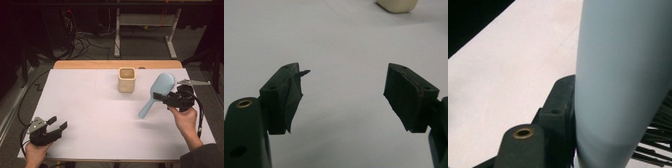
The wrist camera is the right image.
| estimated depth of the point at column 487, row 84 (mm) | 451 |
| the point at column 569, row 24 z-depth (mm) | 463 |
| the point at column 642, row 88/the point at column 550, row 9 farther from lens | point at column 550, row 9 |
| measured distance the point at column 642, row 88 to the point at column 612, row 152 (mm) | 29 |
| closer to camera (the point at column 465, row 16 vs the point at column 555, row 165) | point at column 555, row 165 |
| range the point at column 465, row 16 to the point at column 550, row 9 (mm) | 763 |
